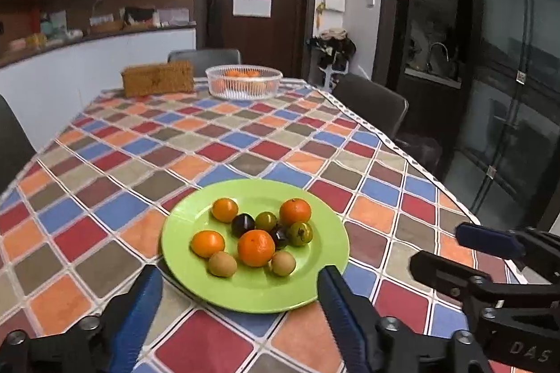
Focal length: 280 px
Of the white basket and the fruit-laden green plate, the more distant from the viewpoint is the white basket.
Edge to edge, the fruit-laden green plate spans 21 centimeters.
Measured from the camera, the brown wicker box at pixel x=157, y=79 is 86 centimeters away.
